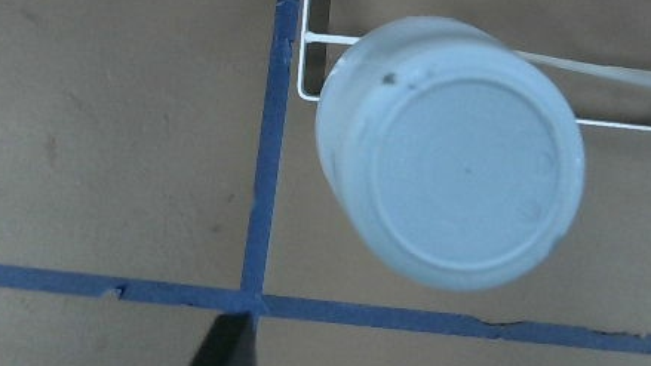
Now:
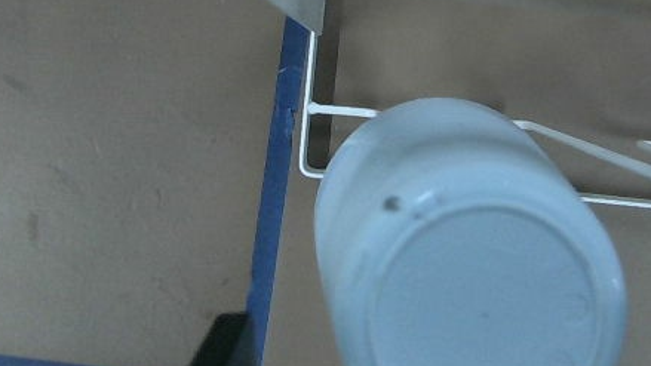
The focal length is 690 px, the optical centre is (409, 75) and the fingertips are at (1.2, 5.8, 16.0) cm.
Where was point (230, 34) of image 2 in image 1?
out of view
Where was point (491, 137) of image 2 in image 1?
[473, 34]
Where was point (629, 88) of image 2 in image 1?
[599, 17]
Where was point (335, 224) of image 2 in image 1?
[339, 106]
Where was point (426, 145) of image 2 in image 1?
[417, 40]
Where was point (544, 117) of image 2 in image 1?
[521, 44]
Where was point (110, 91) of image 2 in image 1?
[120, 22]
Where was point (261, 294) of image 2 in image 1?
[263, 209]
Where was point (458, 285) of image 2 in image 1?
[445, 145]
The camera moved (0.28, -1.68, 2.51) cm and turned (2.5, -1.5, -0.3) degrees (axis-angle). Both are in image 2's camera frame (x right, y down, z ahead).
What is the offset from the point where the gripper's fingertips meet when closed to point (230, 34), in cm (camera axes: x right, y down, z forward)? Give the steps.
In image 1: out of view, so can't triangulate
Estimated depth ≈ 28.1 cm
Right of the camera = (x − centre x) × depth / focal length = (230 − 409) × 28.1 / 690 = -7.3 cm
Down from the camera = (y − centre y) × depth / focal length = (34 − 75) × 28.1 / 690 = -1.7 cm
Offset = (right, down, depth) − fingertips = (-7.3, -1.7, 28.1) − (1.2, 5.8, 16.0) = (-8.5, -7.5, 12.1) cm
Between the fingers? no
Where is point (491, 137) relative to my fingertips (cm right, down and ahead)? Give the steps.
In image 1: (473, 34)
Lens distortion: small
Without the rotation = (473, 34) rotated by (-2.5, 1.5, 0.3) degrees = (491, 64)
Parallax in y = 64 − 137 = -73 px
Pixels from centre = 64 − 75 = -11 px
Depth = (focal length × move down − pixels from centre × move ahead) / parallax = (690 × (-1.68) − (-11) × 2.51) / (-73) = (-1159.2 − (-27.61)) / (-73) = -1131.59 / (-73) = 15.5 cm
Right of the camera = (x − centre x) × depth / focal length = (491 − 409) × 15.5 / 690 = 1.8 cm
Down from the camera = (y − centre y) × depth / focal length = (137 − 75) × 15.5 / 690 = 1.4 cm
Offset = (right, down, depth) − fingertips = (1.8, 1.4, 15.5) − (1.2, 5.8, 16.0) = (0.6, -4.4, -0.5) cm
Between the fingers? no
